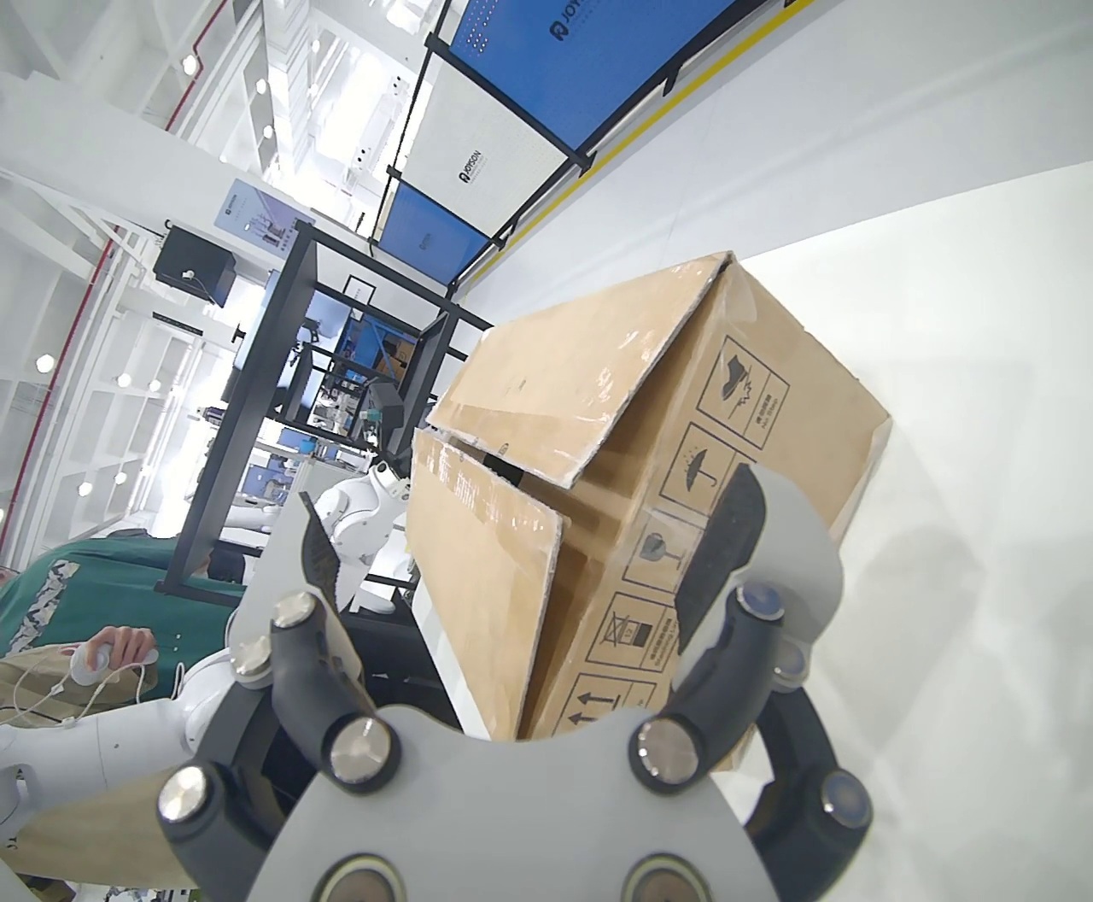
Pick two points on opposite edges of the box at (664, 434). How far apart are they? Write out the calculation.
Real size ~ 25.4 cm
Edge pixels: (447, 635), (792, 316)
Size in pixels = sqrt((792 - 447)**2 + (635 - 316)**2) = 470 px
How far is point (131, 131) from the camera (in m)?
2.40
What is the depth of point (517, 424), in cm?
23.6
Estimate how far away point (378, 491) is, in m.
0.57
